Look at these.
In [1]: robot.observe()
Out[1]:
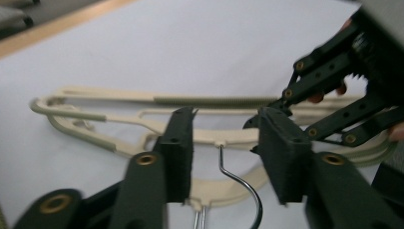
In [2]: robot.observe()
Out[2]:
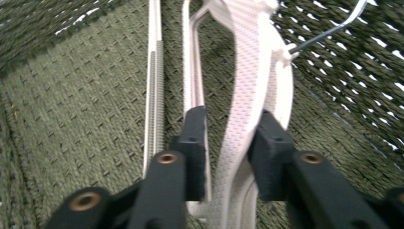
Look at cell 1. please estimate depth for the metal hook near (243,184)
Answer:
21.0 centimeters
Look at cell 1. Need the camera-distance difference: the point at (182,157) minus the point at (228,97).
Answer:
-20.3 centimeters
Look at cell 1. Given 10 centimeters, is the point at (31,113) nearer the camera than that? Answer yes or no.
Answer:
No
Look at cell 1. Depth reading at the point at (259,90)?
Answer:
28.6 centimeters
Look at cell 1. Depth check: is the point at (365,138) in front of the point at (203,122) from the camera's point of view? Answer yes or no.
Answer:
Yes
